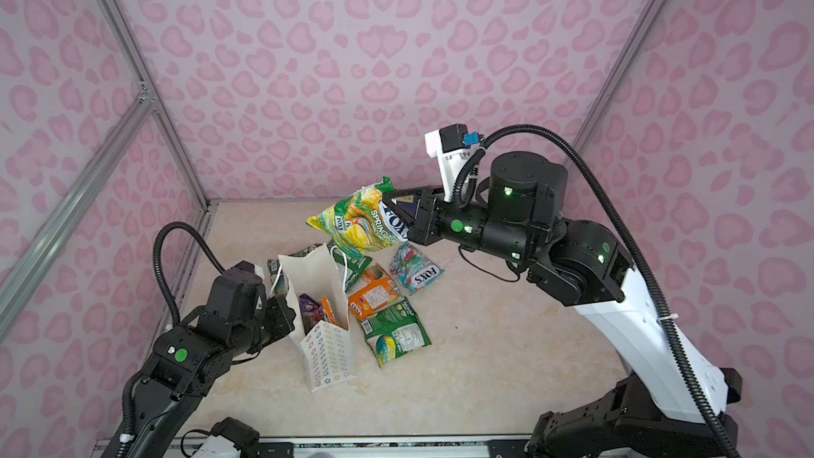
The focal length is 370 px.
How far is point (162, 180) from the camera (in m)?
1.04
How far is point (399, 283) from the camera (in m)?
1.01
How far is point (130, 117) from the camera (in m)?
0.86
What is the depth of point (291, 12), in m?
0.84
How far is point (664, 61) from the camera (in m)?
0.82
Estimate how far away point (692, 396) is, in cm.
34.9
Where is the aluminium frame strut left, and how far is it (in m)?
(140, 102), 0.902 m
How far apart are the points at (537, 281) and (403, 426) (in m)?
0.56
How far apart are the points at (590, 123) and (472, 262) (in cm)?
51.4
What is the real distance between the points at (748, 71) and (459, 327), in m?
0.75
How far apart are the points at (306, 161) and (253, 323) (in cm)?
68.8
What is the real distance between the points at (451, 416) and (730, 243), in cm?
64.5
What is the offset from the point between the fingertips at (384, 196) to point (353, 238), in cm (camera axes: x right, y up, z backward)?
-4.6, -6.1, -4.4
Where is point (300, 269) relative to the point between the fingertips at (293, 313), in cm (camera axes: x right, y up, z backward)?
0.2, 7.6, -7.7
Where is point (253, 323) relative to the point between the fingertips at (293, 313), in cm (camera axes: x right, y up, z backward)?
-3.4, 1.7, 14.5
